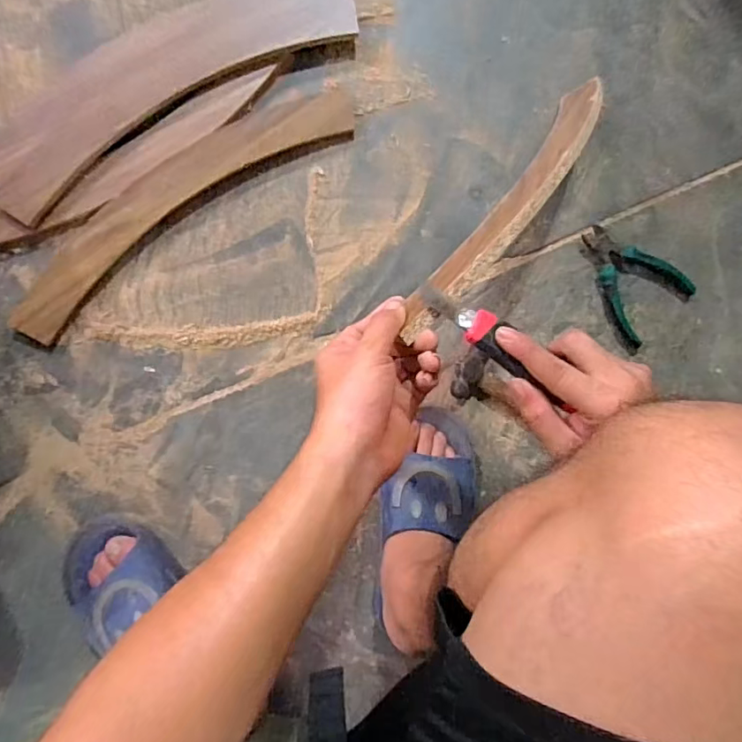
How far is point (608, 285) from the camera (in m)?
0.640
